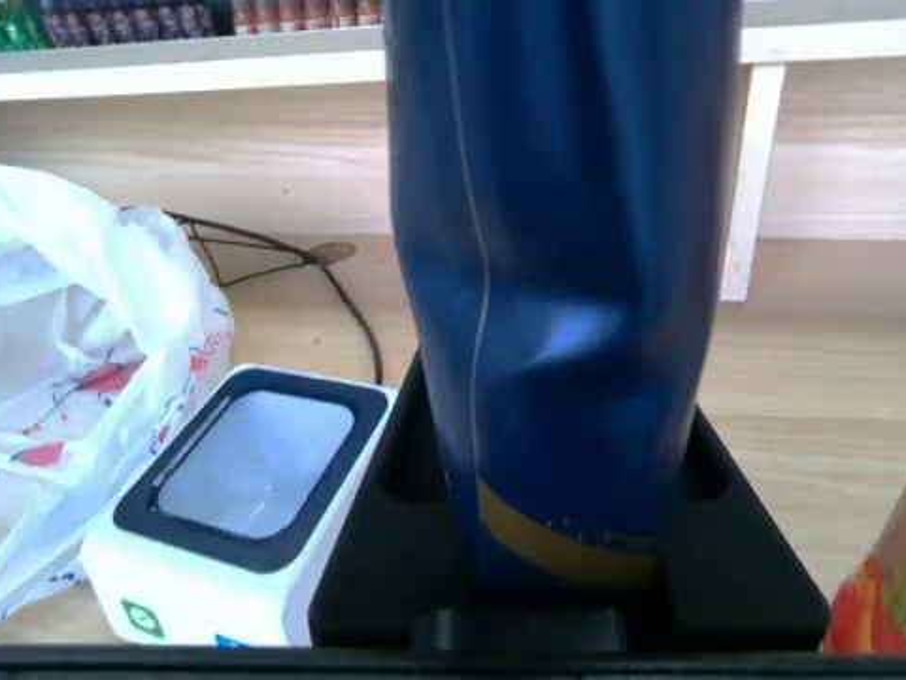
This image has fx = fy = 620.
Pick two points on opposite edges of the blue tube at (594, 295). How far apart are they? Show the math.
Physical size: about 2.8 cm
Edges: (410, 295), (716, 295)
Size in pixels = 716 - 410 = 306 px
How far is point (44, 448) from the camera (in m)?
0.366
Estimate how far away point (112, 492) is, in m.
0.301
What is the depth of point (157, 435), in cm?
32.6
